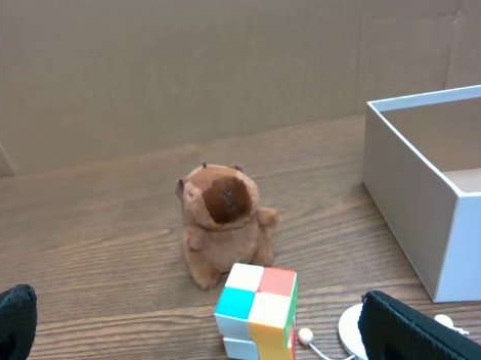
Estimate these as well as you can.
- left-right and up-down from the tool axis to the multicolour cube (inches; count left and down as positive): -1.6, +4.1
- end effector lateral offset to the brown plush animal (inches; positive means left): -0.9
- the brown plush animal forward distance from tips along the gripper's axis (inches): 6.5
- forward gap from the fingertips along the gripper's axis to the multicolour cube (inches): 3.9
